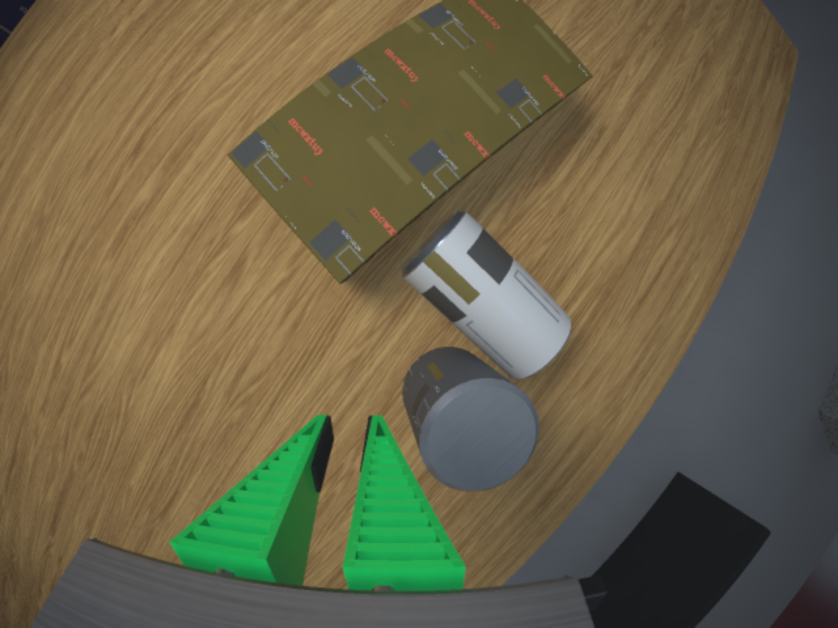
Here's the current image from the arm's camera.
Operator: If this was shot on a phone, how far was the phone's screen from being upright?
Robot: 80 deg.
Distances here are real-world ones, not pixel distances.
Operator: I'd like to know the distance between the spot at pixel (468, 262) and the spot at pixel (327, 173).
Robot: 11cm.
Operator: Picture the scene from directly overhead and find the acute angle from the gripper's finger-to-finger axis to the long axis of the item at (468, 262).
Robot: 43 deg.
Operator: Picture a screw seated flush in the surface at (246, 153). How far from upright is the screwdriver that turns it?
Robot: 0 deg.
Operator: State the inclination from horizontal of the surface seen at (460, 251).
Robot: 5 deg.
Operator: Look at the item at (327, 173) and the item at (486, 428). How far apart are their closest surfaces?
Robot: 8cm.
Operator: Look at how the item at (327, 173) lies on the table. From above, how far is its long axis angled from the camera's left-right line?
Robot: 41 deg.
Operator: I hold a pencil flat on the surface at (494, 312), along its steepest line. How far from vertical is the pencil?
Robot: 72 deg.
